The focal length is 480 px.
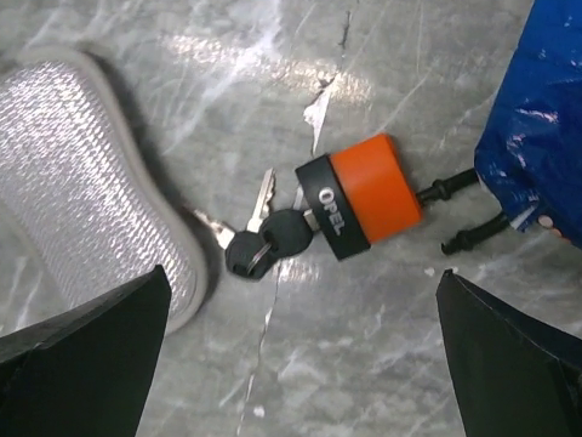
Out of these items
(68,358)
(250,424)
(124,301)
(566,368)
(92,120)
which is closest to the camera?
(566,368)

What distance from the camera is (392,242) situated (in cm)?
22.3

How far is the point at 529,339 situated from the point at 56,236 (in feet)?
0.767

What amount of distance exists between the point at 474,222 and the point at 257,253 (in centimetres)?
9.9

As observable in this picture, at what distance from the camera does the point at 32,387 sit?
0.268 feet

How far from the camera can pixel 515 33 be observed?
192 mm

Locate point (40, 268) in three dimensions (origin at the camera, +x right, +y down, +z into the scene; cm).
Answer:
(-13.4, 2.7, 26.2)

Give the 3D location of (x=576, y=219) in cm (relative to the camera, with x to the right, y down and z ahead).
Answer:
(10.4, 0.0, 16.7)

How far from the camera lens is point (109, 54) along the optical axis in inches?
9.38

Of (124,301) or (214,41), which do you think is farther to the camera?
(214,41)

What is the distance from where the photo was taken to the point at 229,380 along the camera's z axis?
261mm

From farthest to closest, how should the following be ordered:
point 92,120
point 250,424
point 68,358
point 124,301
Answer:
point 250,424
point 92,120
point 124,301
point 68,358

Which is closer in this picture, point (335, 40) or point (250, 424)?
point (335, 40)

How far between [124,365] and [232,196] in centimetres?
13.0

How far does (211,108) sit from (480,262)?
146 mm

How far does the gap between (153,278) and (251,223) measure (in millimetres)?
101

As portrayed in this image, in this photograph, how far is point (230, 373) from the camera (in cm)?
25.9

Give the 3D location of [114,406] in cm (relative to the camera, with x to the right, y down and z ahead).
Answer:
(-4.1, 4.4, 11.2)

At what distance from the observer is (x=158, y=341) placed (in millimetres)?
141

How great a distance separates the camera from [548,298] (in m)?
0.210

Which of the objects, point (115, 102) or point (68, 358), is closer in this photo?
point (68, 358)

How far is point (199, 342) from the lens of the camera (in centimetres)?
26.0

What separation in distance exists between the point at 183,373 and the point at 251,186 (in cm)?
11.4
